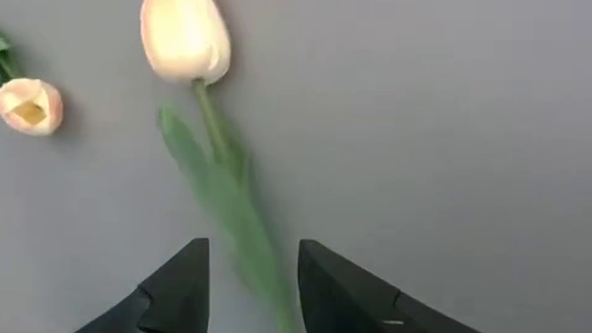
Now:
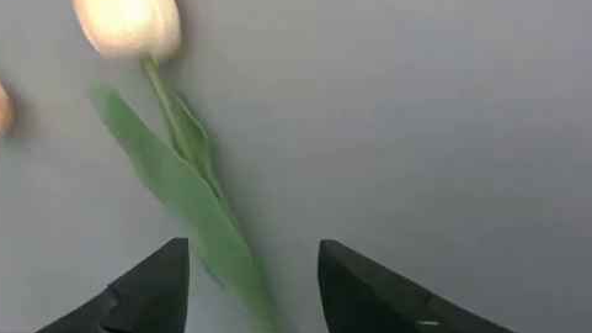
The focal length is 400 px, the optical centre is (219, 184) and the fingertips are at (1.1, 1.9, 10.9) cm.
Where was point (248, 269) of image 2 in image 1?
[270, 271]
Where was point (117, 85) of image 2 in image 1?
[172, 105]
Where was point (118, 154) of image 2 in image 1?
[166, 161]
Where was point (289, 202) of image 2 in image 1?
[312, 214]
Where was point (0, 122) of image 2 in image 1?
[53, 122]
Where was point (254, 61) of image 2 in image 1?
[294, 90]
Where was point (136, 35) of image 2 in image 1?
[191, 63]
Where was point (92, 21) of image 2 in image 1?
[154, 46]
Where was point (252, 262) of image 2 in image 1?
[274, 260]
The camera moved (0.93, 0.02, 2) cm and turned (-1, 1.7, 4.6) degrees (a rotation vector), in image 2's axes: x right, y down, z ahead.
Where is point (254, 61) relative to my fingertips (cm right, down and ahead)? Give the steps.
Match in image 1: (294, 90)
Lens distortion: small
With the camera's turn undone = (294, 90) rotated by (1, -1.7, -4.6) degrees = (274, 78)
Disparity in x = 274 - 254 = 20 px
Pixels from centre = 274 - 219 = 55 px
Depth = (focal length * move right - pixels from centre * move ahead) / disparity = (400 * 0.93 - 55 * 2) / 20 = (372 - 110) / 20 = 262 / 20 = 13.1 cm
Right of the camera = (x - centre x) * depth / focal length = (254 - 219) * 13.1 / 400 = 1.1 cm
Down from the camera = (y - centre y) * depth / focal length = (61 - 184) * 13.1 / 400 = -4.0 cm
From the fingertips = (right, down, depth) - fingertips = (1.1, -4.0, 13.1) - (1.1, 1.9, 10.9) = (0.0, -5.9, 2.2) cm
If I closed now, would that point be between the fingertips? no
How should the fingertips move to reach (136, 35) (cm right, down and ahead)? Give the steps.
Match in image 1: (191, 63)
Lens distortion: small
With the camera's turn undone = (191, 63) rotated by (1, -1.7, -4.6) degrees = (169, 58)
Disparity in x = 169 - 136 = 33 px
Pixels from centre = 169 - 219 = -50 px
Depth = (focal length * move right - pixels from centre * move ahead) / disparity = (400 * 0.93 - (-50) * 2) / 33 = (372 - (-100)) / 33 = 472 / 33 = 14.3 cm
Right of the camera = (x - centre x) * depth / focal length = (136 - 219) * 14.3 / 400 = -3.0 cm
Down from the camera = (y - centre y) * depth / focal length = (35 - 184) * 14.3 / 400 = -5.3 cm
From the fingertips = (right, down, depth) - fingertips = (-3.0, -5.3, 14.3) - (1.1, 1.9, 10.9) = (-4.1, -7.2, 3.4) cm
If I closed now, would that point be between the fingertips? no
